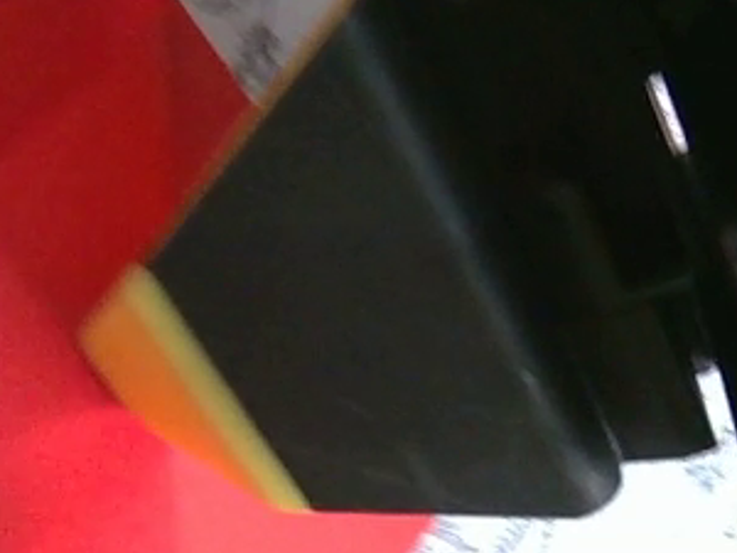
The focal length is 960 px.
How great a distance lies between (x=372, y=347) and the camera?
0.098 metres

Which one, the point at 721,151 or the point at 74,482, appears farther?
the point at 74,482

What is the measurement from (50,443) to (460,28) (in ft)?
0.268

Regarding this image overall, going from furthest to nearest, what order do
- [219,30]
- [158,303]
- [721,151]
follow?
[219,30]
[158,303]
[721,151]

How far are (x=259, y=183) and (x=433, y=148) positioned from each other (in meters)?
0.017

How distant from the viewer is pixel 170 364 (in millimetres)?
105

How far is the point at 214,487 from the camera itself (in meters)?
0.147

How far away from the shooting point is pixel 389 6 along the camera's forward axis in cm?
8.8

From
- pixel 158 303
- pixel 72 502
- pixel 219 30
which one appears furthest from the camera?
pixel 219 30

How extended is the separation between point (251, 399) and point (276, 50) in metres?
0.075

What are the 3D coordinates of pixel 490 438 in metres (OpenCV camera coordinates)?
(0.013, 0.017, 0.100)

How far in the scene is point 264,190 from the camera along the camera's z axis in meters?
0.093

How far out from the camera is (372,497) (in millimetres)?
107

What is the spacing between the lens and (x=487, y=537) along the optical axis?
0.596 ft

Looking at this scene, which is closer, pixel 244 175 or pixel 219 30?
pixel 244 175

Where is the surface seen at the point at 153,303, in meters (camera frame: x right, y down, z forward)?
(-0.023, 0.003, 0.102)

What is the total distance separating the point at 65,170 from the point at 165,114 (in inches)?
0.74

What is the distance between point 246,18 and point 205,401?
0.247 ft

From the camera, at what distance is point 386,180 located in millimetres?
90

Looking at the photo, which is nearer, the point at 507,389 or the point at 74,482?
the point at 507,389

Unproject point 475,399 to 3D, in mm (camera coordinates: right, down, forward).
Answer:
(11, 13, 98)

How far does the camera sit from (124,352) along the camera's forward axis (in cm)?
11.6
